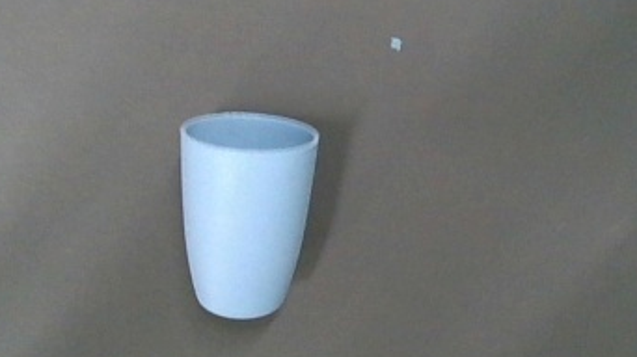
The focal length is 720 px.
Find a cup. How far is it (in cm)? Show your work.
Location: (244, 212)
Edge pixels: (249, 112), (249, 318)
Apparent span = 318 - 112 = 206 px
Real span: about 12.6 cm
Distance from the camera = focal length * real span / apparent span = 720 * 12.6 / 206 = 44.0 cm
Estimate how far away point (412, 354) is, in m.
0.487
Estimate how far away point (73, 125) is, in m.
0.437
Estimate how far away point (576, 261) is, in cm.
48.5
